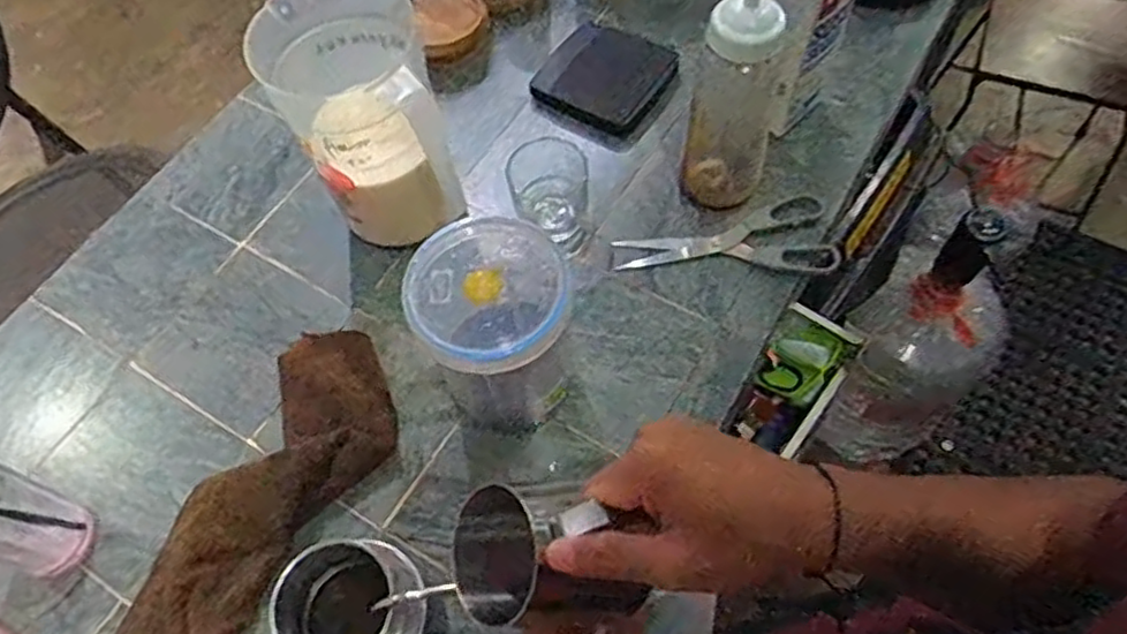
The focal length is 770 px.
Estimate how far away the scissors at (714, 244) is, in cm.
71.7
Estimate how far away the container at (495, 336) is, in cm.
60.1
